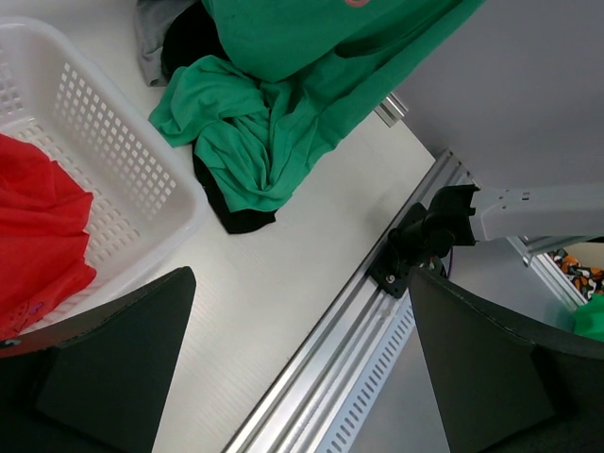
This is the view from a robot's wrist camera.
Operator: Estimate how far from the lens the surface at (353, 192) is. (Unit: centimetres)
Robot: About 63.1 cm.
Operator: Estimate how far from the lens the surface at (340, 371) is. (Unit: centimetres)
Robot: About 49.5 cm.
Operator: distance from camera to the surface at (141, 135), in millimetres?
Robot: About 369 mm.
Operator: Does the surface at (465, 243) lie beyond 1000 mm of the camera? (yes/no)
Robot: No.
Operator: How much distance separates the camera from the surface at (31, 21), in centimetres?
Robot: About 35.1 cm.
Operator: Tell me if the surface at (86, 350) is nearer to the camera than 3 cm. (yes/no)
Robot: No.
